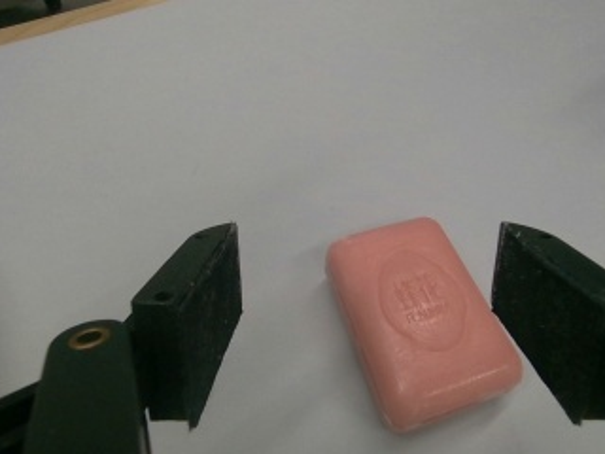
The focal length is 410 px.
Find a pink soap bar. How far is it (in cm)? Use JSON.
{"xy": [437, 354], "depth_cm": 14.3}
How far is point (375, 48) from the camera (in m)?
0.310
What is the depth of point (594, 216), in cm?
21.9
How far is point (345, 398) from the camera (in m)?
0.161
